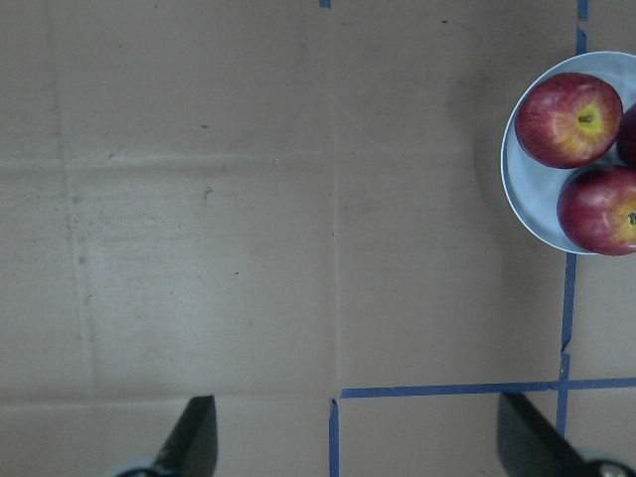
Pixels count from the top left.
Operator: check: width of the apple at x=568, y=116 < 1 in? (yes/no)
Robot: no
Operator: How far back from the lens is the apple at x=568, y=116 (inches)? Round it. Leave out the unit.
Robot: 15
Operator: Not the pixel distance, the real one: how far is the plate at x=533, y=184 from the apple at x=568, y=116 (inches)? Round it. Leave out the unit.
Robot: 3
